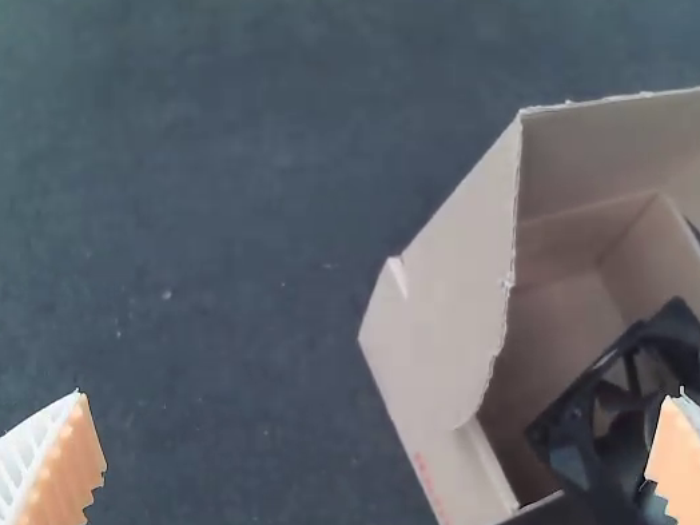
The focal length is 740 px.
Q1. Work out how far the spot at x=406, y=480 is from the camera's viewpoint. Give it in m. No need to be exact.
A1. Maybe 0.38 m.

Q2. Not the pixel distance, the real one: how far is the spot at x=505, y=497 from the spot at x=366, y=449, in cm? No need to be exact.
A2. Around 11 cm.

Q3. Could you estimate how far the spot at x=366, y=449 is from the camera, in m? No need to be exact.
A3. 0.38 m from the camera.

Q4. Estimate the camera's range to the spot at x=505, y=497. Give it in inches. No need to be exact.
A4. Close to 11 in.

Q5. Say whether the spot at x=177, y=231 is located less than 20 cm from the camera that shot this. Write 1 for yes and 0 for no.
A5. 0

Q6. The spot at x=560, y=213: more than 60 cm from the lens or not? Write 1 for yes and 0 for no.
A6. 0

